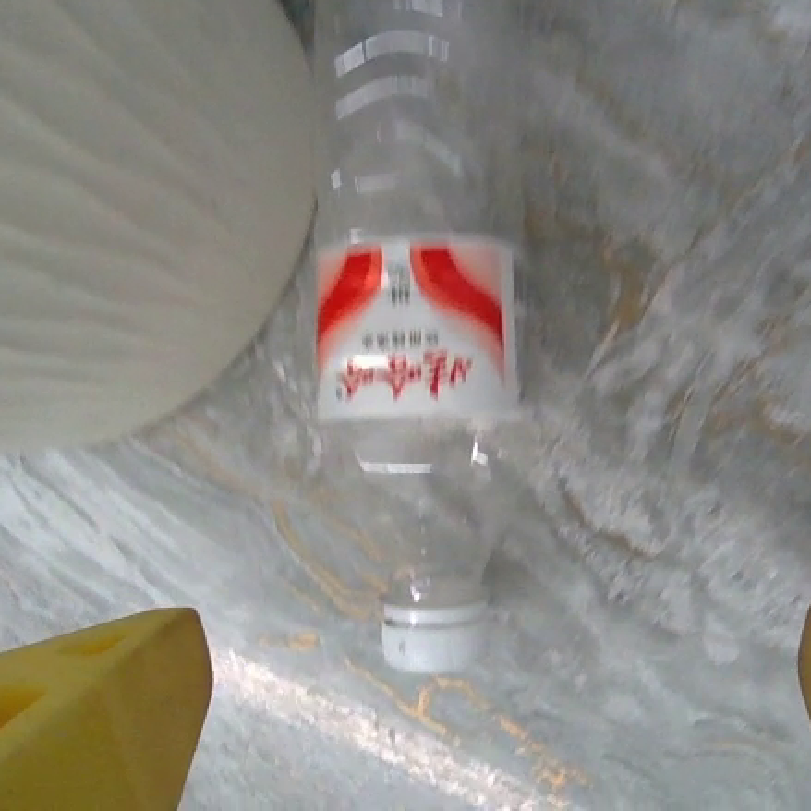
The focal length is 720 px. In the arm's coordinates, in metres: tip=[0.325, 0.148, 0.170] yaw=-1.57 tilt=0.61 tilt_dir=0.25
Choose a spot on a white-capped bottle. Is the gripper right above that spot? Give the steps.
White-capped bottle: at (412, 333)
Spot straight below the gripper: (581, 539)
Offset right in the image ≈ -0.039 m
Offset up in the image ≈ 0.059 m
Image right, in the arm's axes = (cos(yaw), sin(yaw)) = (cos(-1.57), sin(-1.57)) = (0.001, -1.000)
Image up, in the arm's axes = (-sin(yaw), cos(yaw)) = (1.000, 0.001)
Move = offset right · image right + offset up · image up = -0.039 · (0.001, -1.000) + 0.059 · (1.000, 0.001) = (0.059, 0.039) m
Target = tip + move = (0.325, 0.148) + (0.059, 0.039) = (0.384, 0.187) m
Length of the move = √(0.059² + 0.039²) = 0.071 m
Lined up (within 0.02 m)? 0.071 ≥ 0.02, so no
